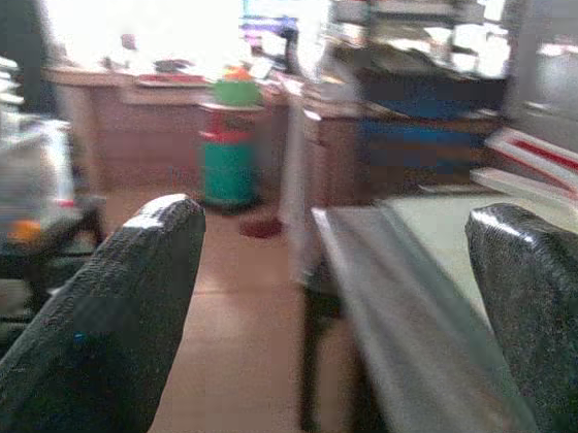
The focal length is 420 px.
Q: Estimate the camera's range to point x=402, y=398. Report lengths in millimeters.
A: Estimated at 231 mm.
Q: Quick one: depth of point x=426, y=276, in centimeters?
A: The camera is 33.3 cm from point x=426, y=276.
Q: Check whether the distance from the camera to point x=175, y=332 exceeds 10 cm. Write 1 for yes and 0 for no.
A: 0
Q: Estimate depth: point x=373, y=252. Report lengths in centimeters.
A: Roughly 37.9 cm from the viewpoint.
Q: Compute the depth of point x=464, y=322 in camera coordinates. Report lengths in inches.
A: I'd say 10.9 in.
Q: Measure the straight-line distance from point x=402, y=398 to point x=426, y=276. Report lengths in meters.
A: About 0.125 m apart.
